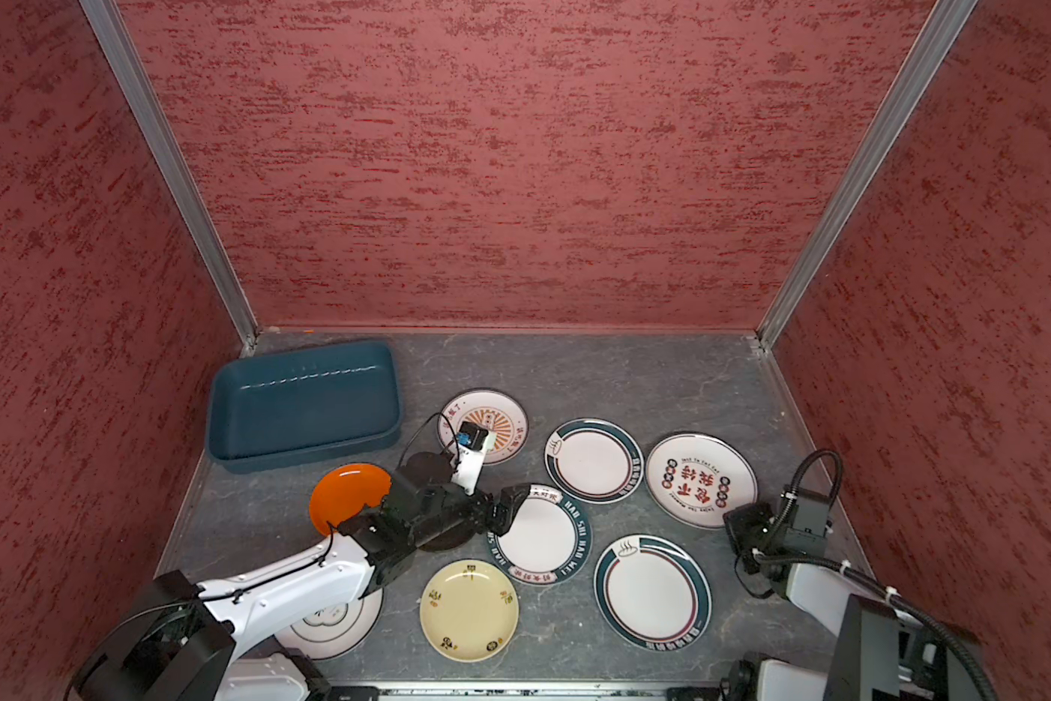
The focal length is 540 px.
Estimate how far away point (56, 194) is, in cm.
71.5
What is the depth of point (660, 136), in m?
0.928
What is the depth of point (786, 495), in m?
0.746
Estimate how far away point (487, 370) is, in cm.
118.0
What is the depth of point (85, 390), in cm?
76.6
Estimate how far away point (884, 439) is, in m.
0.921
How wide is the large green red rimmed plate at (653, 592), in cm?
18.5
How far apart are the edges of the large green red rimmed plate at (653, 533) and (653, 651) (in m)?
0.182
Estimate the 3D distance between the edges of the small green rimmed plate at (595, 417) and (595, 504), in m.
0.181
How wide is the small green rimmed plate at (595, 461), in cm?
18.7
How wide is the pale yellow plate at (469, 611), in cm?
15.5
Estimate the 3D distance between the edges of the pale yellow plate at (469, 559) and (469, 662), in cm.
15.0
